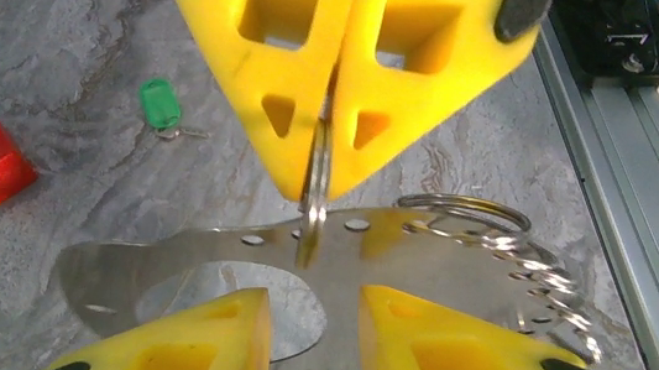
If the photo were flipped vertically, which side would the green key at (158, 100) be on, left or right? Answer: left
In the camera's view, which direction should the gripper travel to reach the green key at (158, 100), right or left? Answer: left
